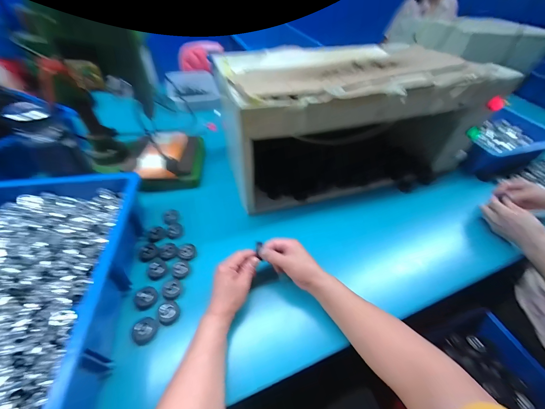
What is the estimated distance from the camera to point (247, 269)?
412 millimetres

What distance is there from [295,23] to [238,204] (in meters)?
1.01

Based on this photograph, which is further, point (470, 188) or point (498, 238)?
point (470, 188)

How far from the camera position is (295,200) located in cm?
62.1

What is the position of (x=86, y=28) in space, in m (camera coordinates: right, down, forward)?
(-0.366, -0.346, 0.453)

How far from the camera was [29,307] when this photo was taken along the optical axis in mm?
380

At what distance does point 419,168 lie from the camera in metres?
0.72

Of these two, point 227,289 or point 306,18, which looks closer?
point 227,289

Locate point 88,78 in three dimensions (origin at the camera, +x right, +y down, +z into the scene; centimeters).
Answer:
(-39.5, -27.0, 49.3)

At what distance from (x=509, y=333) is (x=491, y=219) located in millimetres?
299

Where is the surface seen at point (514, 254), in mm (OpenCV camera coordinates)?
(582, 121, 554)

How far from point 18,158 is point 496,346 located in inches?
53.24

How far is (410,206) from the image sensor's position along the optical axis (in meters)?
0.72

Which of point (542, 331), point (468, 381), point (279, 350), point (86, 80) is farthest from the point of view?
point (542, 331)

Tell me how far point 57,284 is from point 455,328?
0.94m

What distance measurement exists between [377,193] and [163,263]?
644 millimetres

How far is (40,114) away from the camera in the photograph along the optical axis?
0.44 m

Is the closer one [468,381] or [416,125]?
[468,381]

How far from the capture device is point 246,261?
1.368 ft

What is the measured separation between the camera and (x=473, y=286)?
0.65 metres

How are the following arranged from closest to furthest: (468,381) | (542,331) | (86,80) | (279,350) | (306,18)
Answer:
(468,381), (279,350), (86,80), (542,331), (306,18)

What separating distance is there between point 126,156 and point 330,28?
104.9cm

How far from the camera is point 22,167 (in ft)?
2.10
